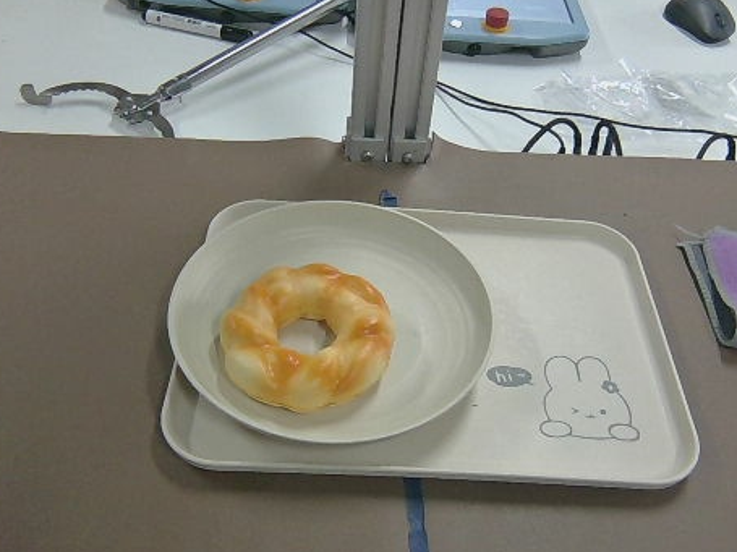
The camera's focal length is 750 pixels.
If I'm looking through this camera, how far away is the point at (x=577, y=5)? 101.2 cm
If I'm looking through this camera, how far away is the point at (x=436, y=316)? 48.9 cm
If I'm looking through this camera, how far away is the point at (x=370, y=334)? 44.2 cm
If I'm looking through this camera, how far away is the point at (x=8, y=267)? 50.9 cm
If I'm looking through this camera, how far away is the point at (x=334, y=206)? 53.0 cm
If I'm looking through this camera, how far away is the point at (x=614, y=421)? 44.7 cm
